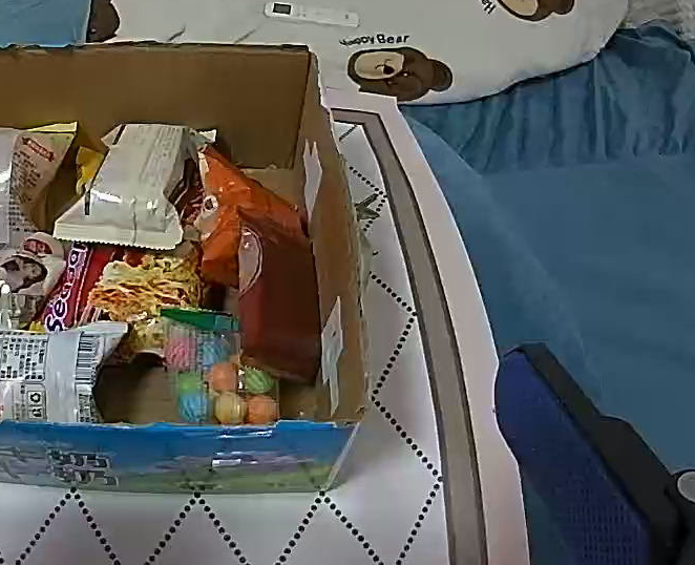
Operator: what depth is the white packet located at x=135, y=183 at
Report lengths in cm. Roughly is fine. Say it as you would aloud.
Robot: thirty-five centimetres
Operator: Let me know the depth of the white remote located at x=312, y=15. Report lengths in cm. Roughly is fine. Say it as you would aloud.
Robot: one hundred four centimetres
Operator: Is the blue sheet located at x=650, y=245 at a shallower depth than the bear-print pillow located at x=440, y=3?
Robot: yes
